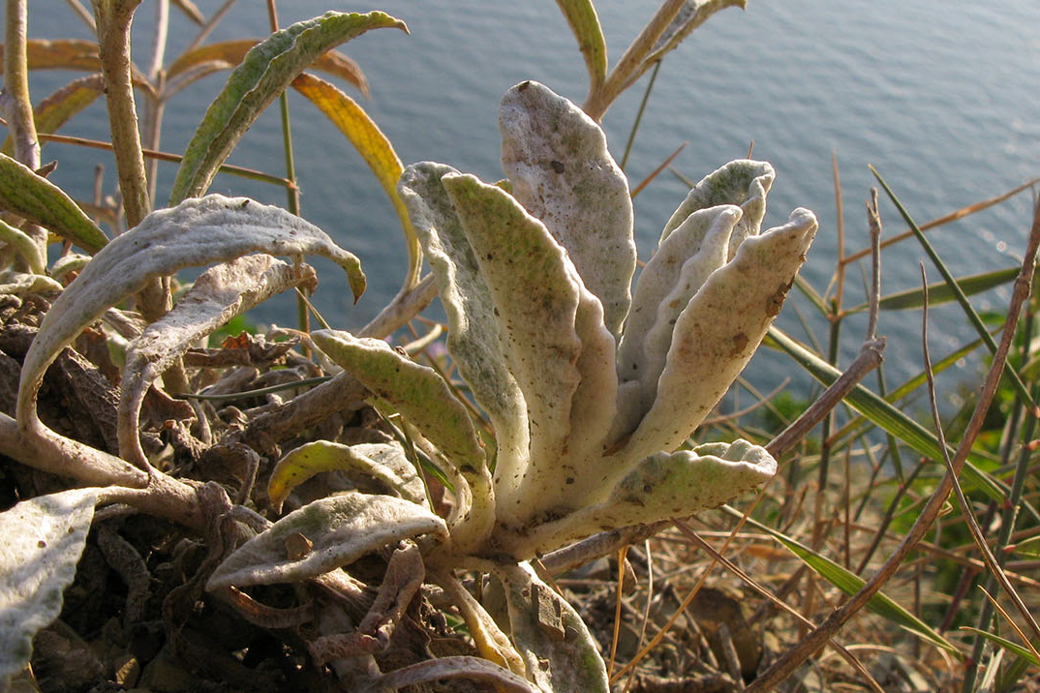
Query: Please tell me the depth of the fuzzy white leaf @ (165, 257) as seen from the camera.
Result: 23.0 centimetres
